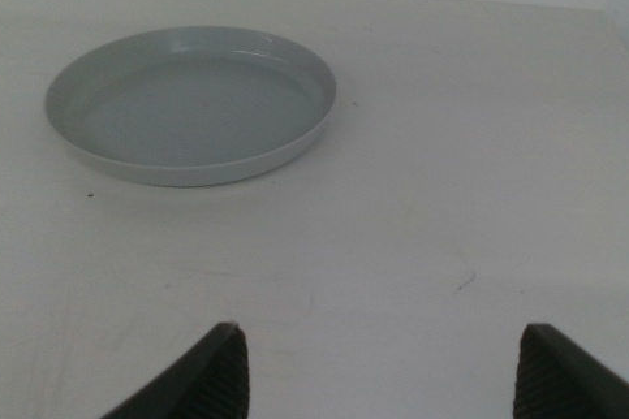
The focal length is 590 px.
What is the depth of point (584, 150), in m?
0.401
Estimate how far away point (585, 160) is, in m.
0.392
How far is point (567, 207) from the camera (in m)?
0.354
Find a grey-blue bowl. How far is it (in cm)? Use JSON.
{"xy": [190, 102], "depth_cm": 41.2}
